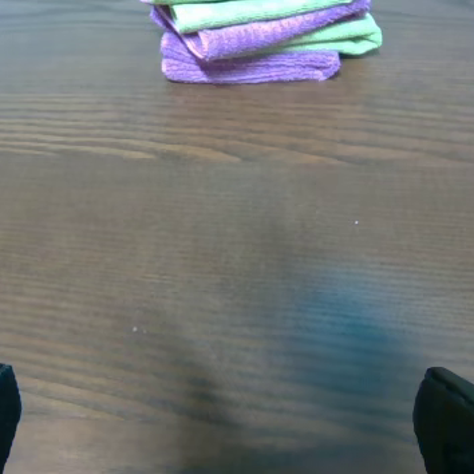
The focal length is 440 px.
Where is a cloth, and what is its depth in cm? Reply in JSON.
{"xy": [291, 66], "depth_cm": 36.0}
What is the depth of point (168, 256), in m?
0.262
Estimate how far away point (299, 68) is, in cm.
36.1
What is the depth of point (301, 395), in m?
0.205
